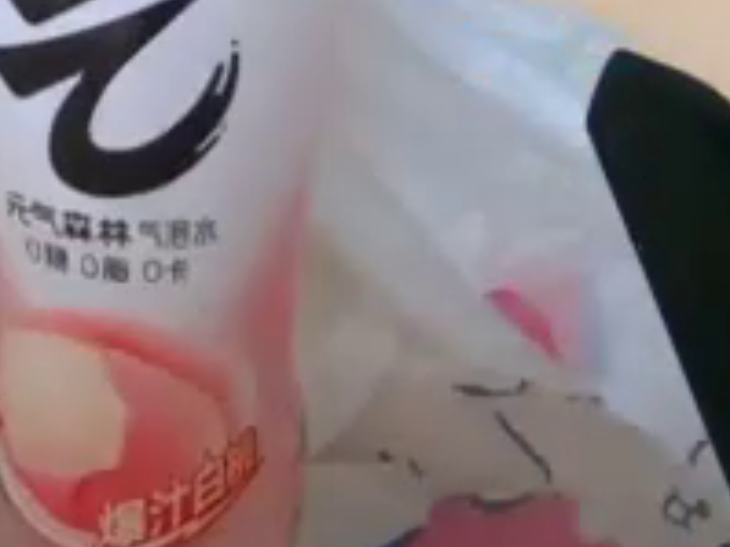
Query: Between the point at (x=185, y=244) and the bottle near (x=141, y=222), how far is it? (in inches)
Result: roughly 0.3 in
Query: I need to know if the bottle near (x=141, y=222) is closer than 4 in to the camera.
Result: no
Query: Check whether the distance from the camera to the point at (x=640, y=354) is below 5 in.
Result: no
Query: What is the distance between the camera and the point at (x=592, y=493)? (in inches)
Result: Around 11.7 in.
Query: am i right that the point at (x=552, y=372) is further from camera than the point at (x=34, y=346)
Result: yes
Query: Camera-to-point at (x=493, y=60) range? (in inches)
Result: 10.7 in or so.
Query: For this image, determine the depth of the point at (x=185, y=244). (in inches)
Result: Roughly 7.5 in.
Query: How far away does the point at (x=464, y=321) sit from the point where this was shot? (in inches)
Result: Somewhere near 11.2 in.
